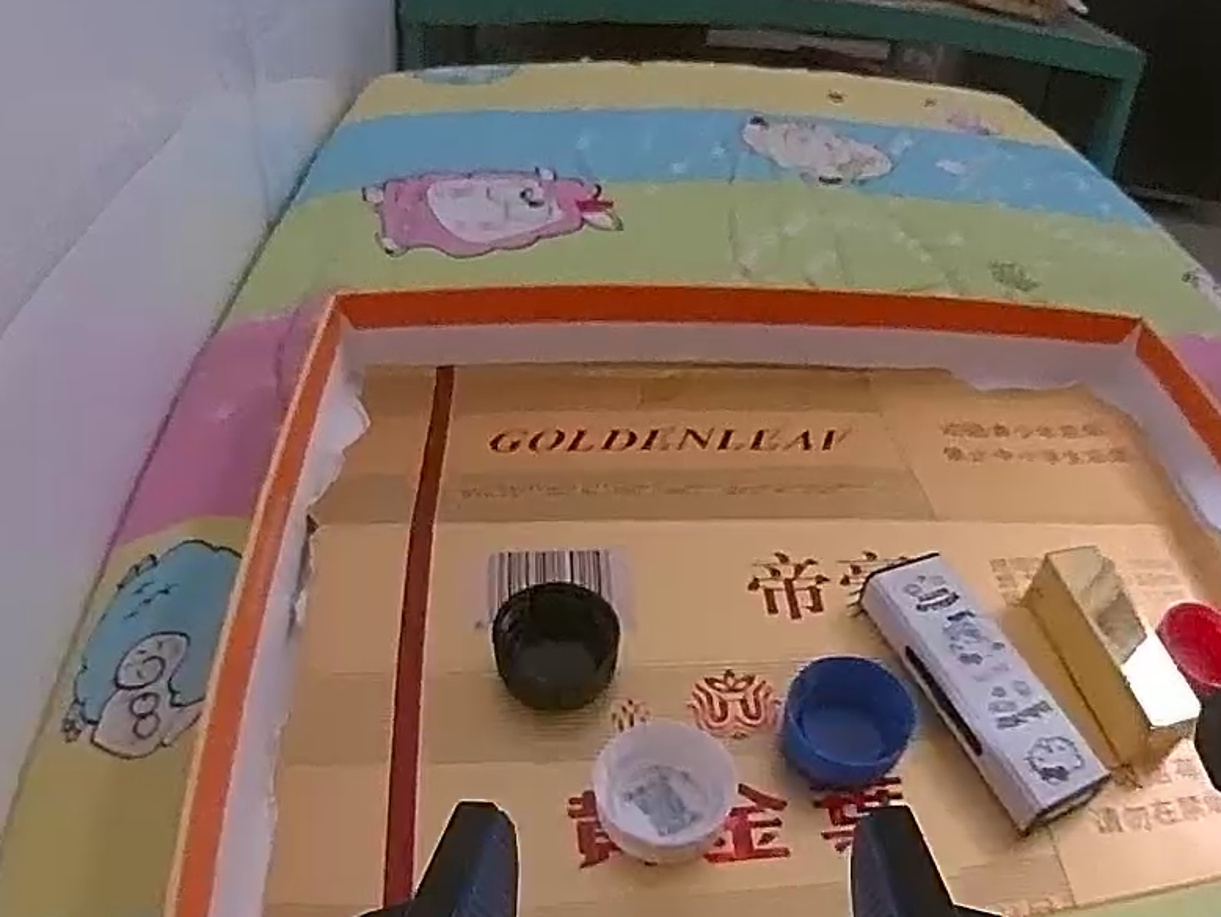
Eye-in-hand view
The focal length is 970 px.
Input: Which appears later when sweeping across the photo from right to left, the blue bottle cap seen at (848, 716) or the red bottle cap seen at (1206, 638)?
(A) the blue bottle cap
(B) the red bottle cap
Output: (A) the blue bottle cap
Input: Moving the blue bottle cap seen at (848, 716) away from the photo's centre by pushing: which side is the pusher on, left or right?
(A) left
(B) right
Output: (A) left
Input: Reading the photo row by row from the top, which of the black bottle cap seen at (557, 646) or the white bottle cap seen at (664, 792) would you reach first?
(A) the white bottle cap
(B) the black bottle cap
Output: (B) the black bottle cap
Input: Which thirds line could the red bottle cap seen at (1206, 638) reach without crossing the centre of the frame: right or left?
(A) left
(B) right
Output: (B) right
